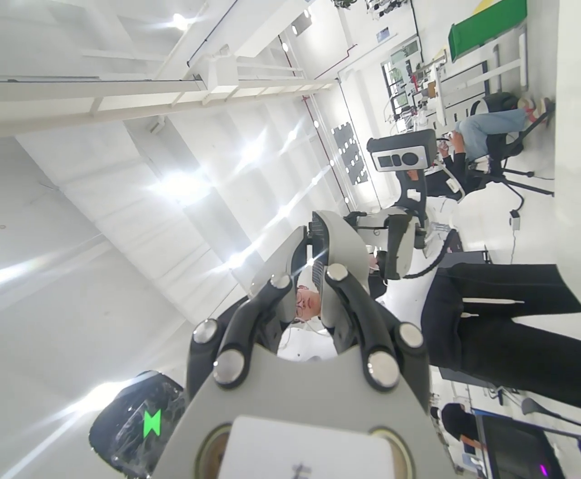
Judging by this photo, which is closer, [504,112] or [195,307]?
[504,112]

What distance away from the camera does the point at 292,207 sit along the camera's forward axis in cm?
712.0

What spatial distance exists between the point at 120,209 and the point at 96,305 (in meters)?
2.154

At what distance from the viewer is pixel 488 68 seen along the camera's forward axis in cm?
236.9

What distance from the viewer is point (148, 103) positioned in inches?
188.90

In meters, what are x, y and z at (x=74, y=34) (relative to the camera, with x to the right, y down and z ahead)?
(-4.253, -3.457, 3.616)

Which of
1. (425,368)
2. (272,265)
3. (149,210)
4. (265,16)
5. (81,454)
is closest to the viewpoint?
(425,368)

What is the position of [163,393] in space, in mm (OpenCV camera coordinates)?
(-352, 413, 495)

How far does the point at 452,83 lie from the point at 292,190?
5.282m

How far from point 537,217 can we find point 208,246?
6357 millimetres

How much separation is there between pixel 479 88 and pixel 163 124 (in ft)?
21.350

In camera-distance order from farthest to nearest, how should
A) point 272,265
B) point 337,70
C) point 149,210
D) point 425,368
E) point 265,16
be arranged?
point 337,70 > point 149,210 > point 265,16 > point 272,265 > point 425,368

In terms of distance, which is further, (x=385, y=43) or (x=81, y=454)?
(x=385, y=43)

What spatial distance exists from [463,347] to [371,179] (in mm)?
7752

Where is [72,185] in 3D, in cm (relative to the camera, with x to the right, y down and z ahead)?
(-515.6, -84.7, 442.9)

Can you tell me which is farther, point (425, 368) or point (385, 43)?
point (385, 43)

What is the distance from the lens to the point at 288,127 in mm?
7204

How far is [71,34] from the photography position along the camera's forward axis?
141.46 inches

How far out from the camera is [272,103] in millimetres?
6862

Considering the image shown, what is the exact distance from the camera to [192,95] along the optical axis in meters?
5.164

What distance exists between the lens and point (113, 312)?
448.7 centimetres

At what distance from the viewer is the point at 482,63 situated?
7.997ft

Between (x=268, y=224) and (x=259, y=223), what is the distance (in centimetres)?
32.6
